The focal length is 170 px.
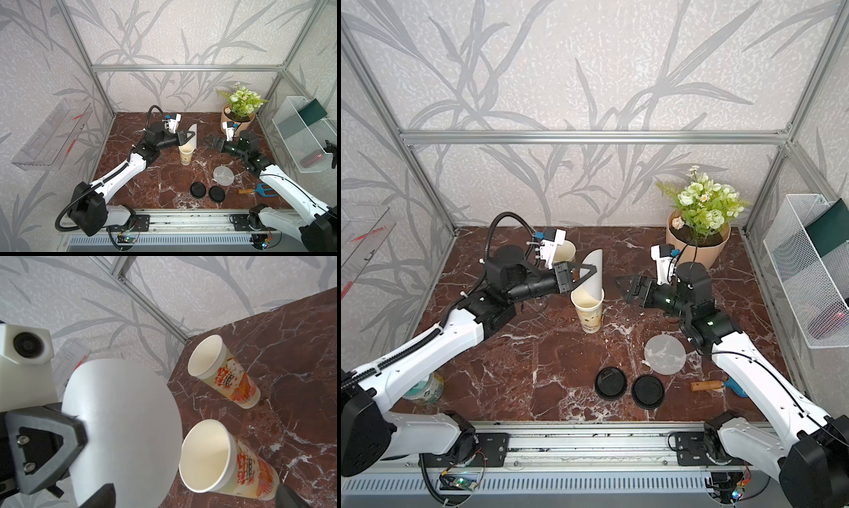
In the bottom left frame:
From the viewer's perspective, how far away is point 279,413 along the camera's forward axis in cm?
32.5

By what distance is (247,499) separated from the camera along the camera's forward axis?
297 millimetres

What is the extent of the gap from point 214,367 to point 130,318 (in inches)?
23.82

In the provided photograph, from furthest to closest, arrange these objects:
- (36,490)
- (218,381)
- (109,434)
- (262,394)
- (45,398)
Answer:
(262,394) > (218,381) > (45,398) > (36,490) > (109,434)

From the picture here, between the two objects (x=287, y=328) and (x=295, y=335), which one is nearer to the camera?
(x=295, y=335)

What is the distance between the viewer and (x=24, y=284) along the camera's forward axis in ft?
2.152

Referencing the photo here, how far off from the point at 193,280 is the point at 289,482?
0.599 meters

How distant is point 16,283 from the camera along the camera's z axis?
0.648 metres

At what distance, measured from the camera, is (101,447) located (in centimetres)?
12.7

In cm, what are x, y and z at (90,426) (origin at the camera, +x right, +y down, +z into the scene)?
(-5.3, 2.9, 12.9)

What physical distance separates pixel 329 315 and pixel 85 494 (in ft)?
1.648

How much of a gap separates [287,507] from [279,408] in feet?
1.024

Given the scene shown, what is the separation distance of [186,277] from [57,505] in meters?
0.896

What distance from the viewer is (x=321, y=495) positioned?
0.710 feet

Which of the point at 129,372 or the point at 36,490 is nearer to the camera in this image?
the point at 129,372

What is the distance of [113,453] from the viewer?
12.6 centimetres

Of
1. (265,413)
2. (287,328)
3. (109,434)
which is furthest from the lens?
(287,328)

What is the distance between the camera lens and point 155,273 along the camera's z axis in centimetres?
66.5

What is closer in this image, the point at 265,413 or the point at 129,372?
the point at 129,372

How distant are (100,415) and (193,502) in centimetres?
37.3

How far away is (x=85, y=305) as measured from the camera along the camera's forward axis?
2.400ft

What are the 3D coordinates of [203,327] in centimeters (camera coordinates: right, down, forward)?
(16.1, -22.8, 77.7)

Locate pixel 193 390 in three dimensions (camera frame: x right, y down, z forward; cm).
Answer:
(9.4, 2.9, 61.2)
